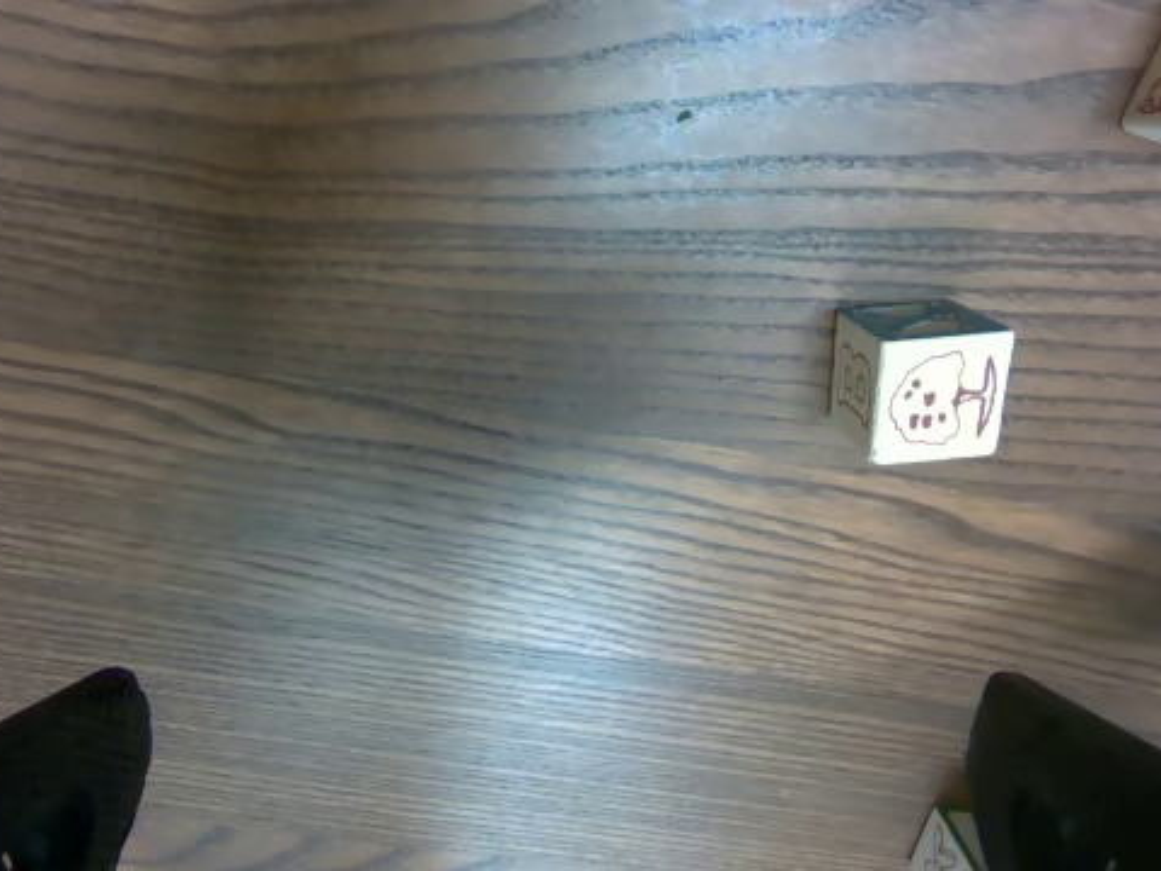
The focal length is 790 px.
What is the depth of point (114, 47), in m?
0.17
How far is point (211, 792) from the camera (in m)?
0.26
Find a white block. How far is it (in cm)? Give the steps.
Pixel: (922, 352)
Edges: (833, 382), (1004, 382)
Size in the image = 1004 - 833 = 171 px
Physical size ≈ 3.8 cm
Depth = focal length × physical size / size in the image = 790 × 3.8 / 171 = 17.6 cm
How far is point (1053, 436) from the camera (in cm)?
21.5
